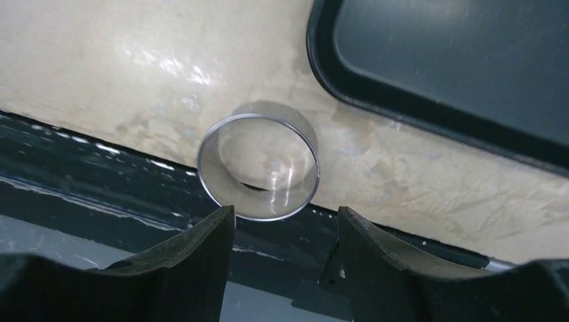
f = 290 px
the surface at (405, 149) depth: 213 mm
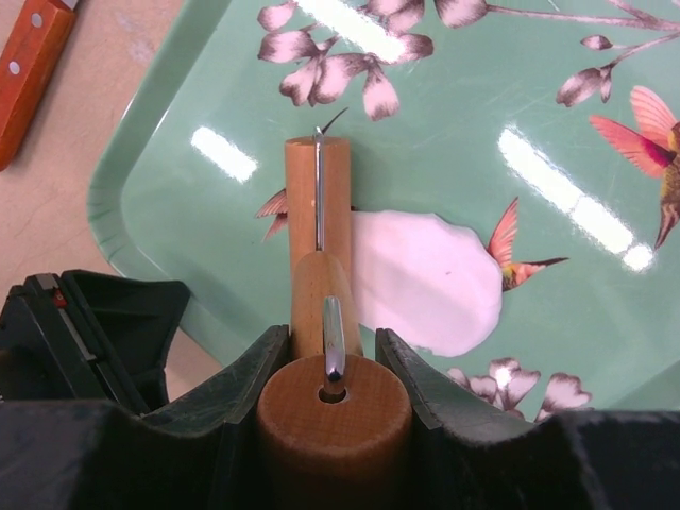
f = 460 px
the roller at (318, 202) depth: 206 mm
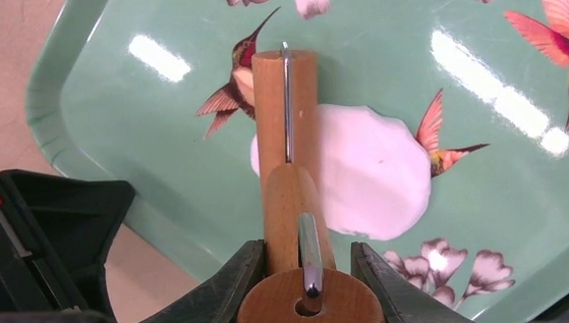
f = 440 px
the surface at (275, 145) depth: 209 mm
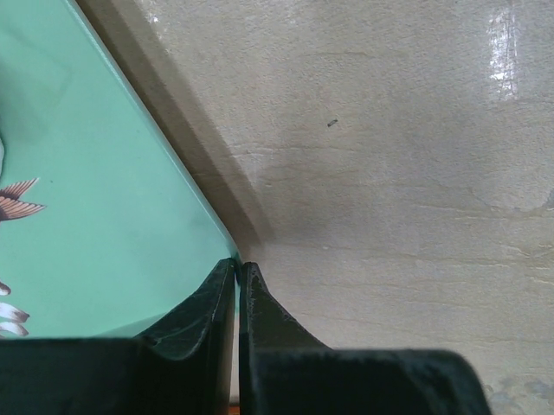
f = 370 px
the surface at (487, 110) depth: 124 mm
